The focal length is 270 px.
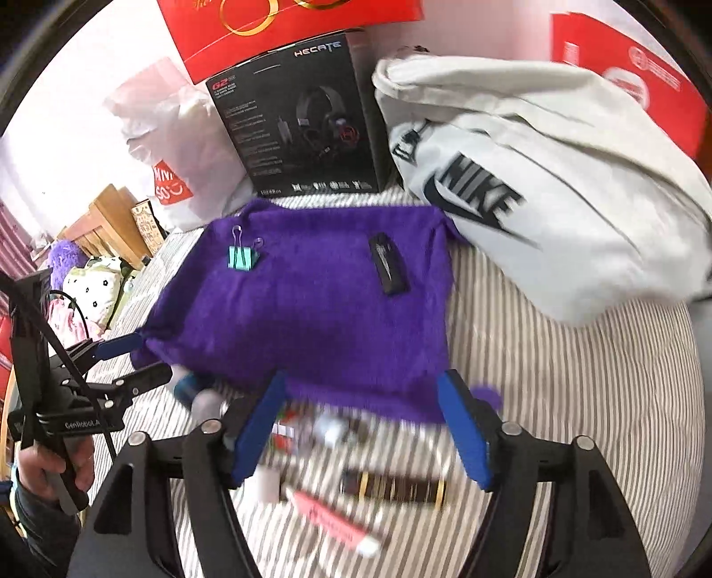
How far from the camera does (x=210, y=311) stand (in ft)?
0.99

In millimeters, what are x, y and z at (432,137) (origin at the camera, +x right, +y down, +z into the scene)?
(75, -176, 247)

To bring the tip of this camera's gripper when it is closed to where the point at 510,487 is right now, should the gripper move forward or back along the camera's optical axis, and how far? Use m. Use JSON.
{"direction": "back", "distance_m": 0.081}

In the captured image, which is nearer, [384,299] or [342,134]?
[384,299]

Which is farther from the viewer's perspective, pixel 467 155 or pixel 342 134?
pixel 342 134

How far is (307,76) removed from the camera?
0.23 meters

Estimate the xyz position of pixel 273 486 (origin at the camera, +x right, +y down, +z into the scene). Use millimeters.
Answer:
(-68, 141, 169)

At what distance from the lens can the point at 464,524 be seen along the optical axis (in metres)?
0.14

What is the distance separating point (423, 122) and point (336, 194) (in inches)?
6.84

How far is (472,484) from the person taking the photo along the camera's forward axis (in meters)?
0.16

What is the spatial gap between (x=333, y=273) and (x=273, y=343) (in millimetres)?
98

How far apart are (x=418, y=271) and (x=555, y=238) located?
13.6 cm

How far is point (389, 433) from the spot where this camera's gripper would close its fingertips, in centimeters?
9.7

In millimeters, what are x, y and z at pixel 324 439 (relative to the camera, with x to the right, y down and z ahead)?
(-28, 102, 187)

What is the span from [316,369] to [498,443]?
0.618ft

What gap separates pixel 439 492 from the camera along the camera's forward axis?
6.22 inches

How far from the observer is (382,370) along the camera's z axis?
8.75 inches

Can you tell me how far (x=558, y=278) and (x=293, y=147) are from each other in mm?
350

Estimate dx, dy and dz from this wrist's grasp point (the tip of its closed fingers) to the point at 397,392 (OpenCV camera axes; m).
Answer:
(0.026, 0.032, 0.072)

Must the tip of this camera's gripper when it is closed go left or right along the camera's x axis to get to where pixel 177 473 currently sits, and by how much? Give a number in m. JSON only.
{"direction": "left", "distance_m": 0.058}

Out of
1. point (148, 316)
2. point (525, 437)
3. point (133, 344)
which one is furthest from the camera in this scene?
point (148, 316)

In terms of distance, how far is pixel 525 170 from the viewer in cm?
16.8

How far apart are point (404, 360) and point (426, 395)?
0.175 feet

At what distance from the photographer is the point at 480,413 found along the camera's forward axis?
0.08 meters

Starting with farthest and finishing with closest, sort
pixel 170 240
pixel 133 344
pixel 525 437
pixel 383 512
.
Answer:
1. pixel 170 240
2. pixel 133 344
3. pixel 383 512
4. pixel 525 437

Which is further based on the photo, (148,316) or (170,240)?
(170,240)

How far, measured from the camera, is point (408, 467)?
0.18 metres
